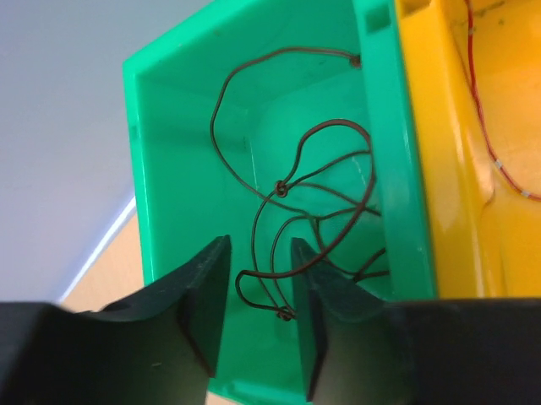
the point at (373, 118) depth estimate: 8.4 centimetres
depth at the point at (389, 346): 3.6 centimetres
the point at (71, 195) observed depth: 25.5 centimetres
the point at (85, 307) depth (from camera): 35.0 centimetres
